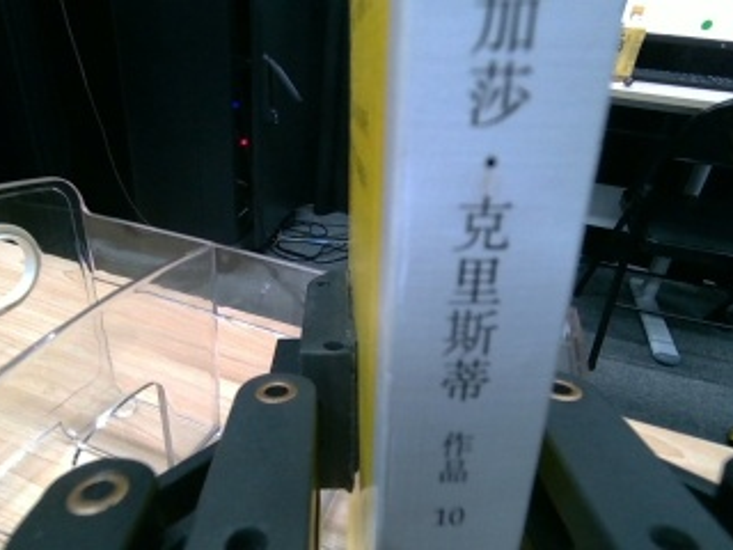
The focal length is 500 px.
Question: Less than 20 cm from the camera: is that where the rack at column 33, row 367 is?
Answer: yes

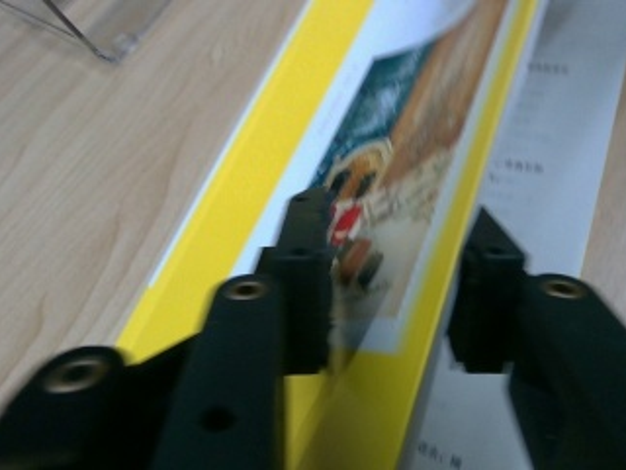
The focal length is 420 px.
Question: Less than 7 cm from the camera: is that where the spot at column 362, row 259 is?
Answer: no

